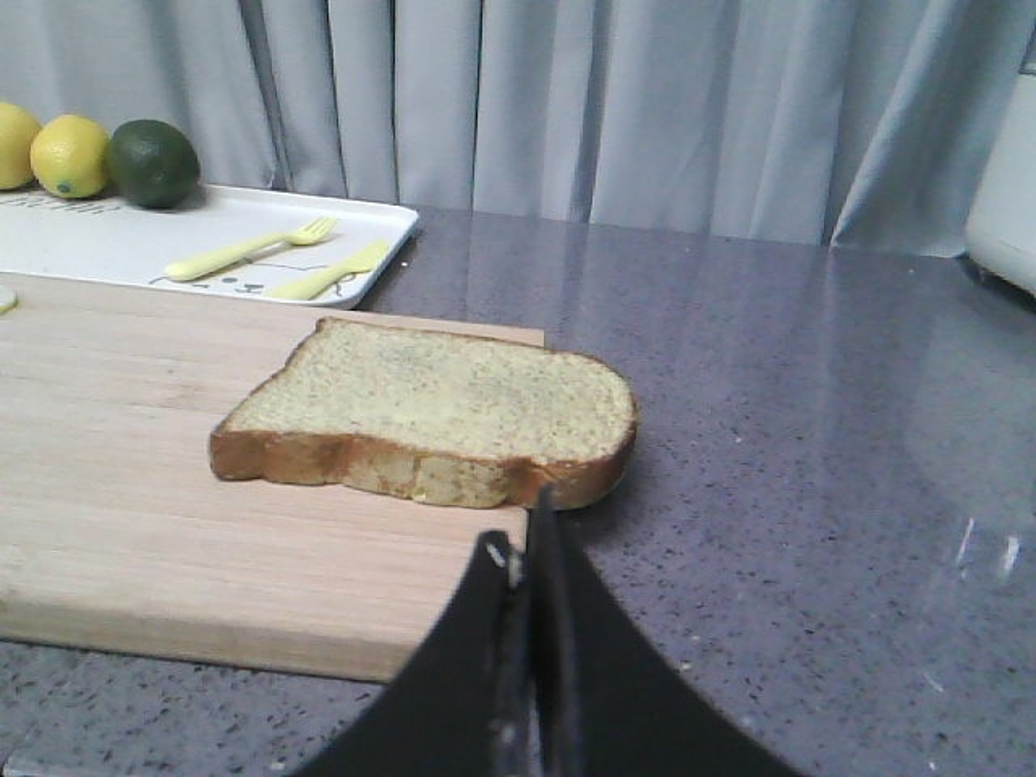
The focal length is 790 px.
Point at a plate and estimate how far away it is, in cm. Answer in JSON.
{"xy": [109, 242], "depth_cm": 55.2}
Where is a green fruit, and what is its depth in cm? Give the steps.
Position in the image: (152, 161)
Edges: (153, 120), (153, 208)
Apparent size = 208 − 120 = 88 px
Physical size ≈ 6.9 cm
Depth = focal length × physical size / apparent size = 790 × 6.9 / 88 = 61.9 cm
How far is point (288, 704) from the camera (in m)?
0.207
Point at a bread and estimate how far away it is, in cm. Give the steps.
Position in the image: (426, 416)
Edges: (249, 395), (633, 440)
Apparent size = √((633 − 249)² + (440 − 395)²) = 387 px
Physical size ≈ 14.0 cm
Depth = focal length × physical size / apparent size = 790 × 14.0 / 387 = 28.6 cm
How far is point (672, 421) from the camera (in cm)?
37.9
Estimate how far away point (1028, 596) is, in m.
0.276
